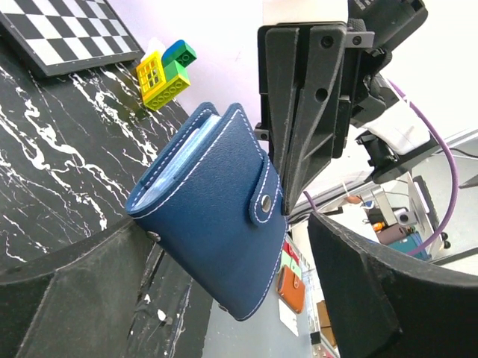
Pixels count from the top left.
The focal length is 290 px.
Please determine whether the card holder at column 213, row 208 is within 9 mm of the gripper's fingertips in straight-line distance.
nope
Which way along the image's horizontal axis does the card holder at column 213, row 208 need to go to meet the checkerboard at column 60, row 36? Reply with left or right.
left
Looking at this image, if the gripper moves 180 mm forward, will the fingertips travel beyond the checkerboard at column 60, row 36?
nope
